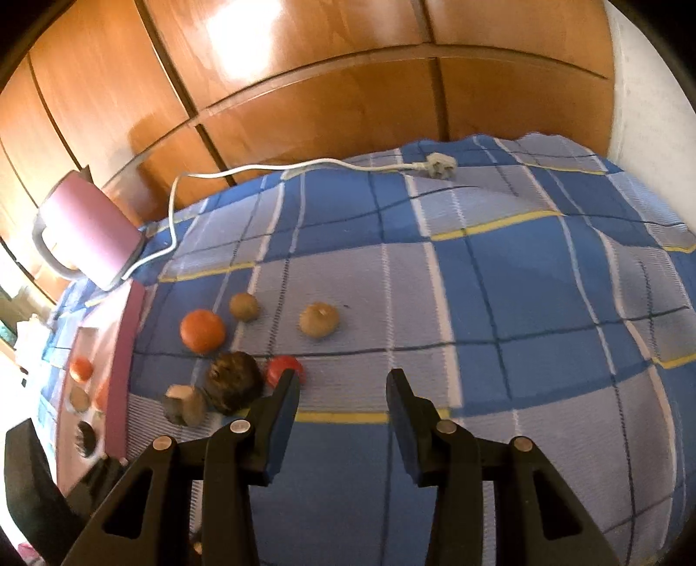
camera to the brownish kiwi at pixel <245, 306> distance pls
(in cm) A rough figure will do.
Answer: 22 cm
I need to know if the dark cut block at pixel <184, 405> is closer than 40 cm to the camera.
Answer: yes
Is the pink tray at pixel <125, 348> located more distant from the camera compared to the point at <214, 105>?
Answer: no
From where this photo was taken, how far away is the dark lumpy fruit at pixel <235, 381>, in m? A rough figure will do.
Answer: 0.17 m
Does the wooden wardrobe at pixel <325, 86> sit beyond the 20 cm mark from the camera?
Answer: yes
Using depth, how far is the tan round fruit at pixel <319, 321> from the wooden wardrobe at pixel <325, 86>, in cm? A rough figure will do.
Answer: 35 cm
